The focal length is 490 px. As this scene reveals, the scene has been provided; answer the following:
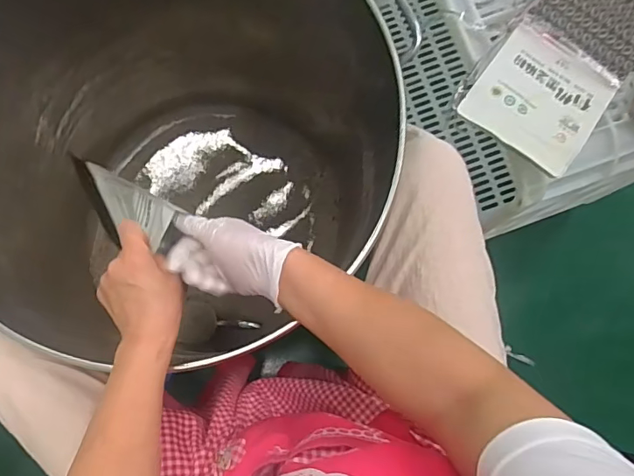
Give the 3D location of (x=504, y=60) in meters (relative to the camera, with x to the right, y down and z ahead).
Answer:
(0.213, -0.201, 0.637)

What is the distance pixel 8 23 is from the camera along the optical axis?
0.565m

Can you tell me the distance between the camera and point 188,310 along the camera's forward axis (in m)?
0.929

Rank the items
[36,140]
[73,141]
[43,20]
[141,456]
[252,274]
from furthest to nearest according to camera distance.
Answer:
[73,141]
[36,140]
[43,20]
[252,274]
[141,456]

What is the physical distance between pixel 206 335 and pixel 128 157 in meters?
0.413

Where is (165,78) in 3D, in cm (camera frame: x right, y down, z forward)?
(-28.7, -29.1, 92.7)

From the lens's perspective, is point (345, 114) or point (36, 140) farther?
point (345, 114)

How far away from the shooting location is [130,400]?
1.275ft

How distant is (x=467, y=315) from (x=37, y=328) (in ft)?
1.652

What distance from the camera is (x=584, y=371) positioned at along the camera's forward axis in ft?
3.330

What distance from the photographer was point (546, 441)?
0.280m

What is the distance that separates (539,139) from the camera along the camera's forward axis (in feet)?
1.946

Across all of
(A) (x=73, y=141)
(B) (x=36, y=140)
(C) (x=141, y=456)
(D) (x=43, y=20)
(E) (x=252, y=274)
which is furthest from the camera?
(A) (x=73, y=141)

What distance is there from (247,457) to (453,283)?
27.8 centimetres

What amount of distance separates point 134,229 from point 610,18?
61.8 cm

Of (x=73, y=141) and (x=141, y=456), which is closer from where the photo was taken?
(x=141, y=456)

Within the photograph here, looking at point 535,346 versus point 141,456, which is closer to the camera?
point 141,456

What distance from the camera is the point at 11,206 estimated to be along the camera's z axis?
0.717 m

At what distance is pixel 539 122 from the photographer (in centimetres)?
60.3

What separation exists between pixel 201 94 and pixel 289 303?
2.245 feet

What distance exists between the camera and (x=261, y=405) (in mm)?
619

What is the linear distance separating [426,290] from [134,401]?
312mm

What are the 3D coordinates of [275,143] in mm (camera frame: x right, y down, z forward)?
(-94, -187, 1042)
